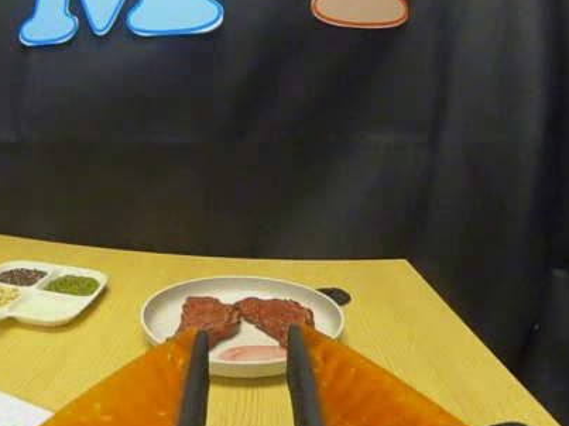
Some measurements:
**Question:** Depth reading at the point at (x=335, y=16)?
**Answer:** It's about 0.612 meters away.

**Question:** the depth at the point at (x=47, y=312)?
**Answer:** That's 0.444 meters.

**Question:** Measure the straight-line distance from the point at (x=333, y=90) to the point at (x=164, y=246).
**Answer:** The distance is about 0.374 meters.

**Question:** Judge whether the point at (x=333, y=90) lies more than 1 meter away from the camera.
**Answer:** No

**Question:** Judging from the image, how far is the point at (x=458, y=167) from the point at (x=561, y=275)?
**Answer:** Around 0.250 meters, point to point.

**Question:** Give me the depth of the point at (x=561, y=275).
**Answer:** It's roughly 0.589 meters from the lens.

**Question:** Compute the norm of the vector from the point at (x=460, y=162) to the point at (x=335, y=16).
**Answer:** I'd say 0.312 meters.

